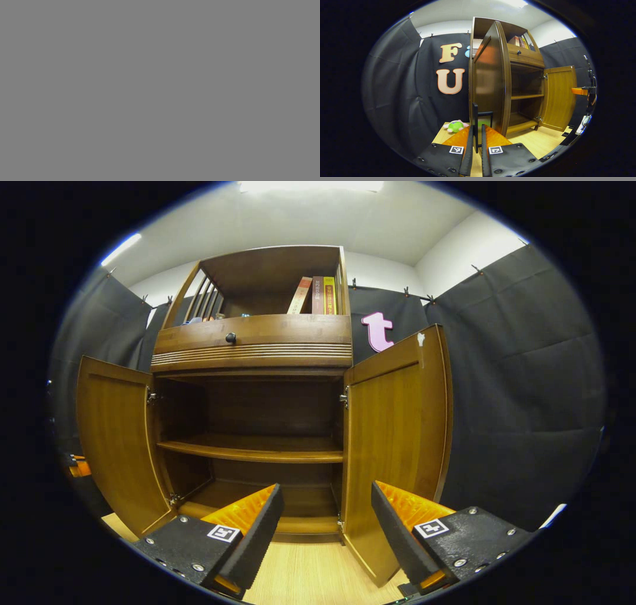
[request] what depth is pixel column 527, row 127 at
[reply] 47.5 cm
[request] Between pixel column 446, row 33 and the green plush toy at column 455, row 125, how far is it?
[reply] 145.3 cm
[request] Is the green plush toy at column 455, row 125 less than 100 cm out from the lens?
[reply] Yes
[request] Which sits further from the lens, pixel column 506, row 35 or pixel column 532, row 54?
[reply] Pixel column 506, row 35
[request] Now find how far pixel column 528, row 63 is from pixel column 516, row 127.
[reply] 55.4 cm
